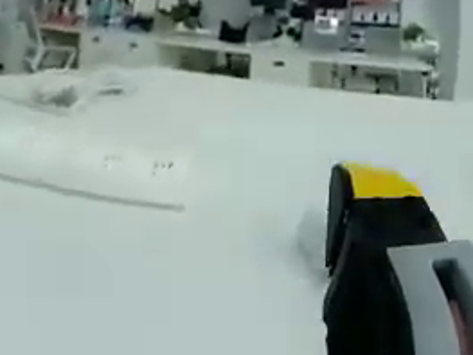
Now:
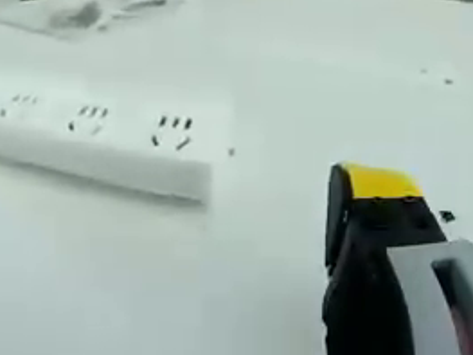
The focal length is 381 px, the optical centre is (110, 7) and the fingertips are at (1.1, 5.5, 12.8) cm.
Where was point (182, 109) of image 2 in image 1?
[162, 156]
